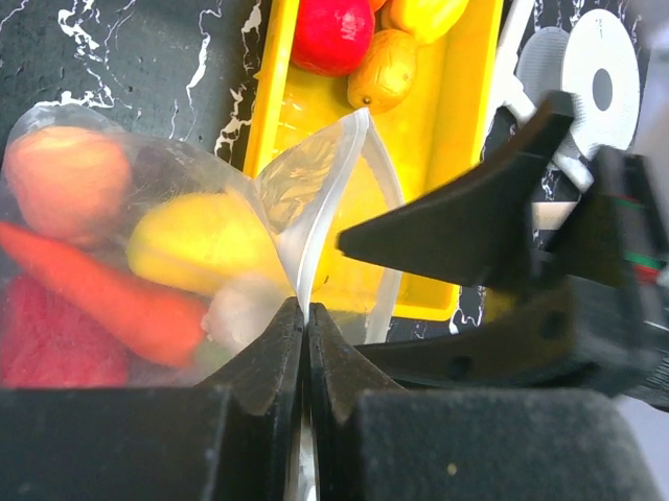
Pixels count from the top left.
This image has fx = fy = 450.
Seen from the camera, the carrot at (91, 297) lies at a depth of 25 cm.
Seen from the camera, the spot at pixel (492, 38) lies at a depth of 48 cm.
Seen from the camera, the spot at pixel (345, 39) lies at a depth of 37 cm.
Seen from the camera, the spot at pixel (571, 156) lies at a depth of 64 cm.
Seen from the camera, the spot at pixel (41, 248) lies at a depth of 26 cm.
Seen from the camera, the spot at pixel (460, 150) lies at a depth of 49 cm.
